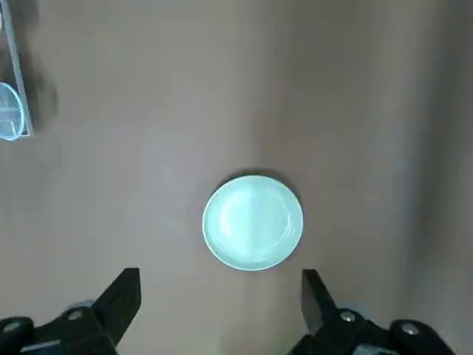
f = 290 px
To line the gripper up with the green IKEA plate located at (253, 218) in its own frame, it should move 0.034 metres to the right and 0.079 metres down.
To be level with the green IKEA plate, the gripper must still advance 0.425 metres.
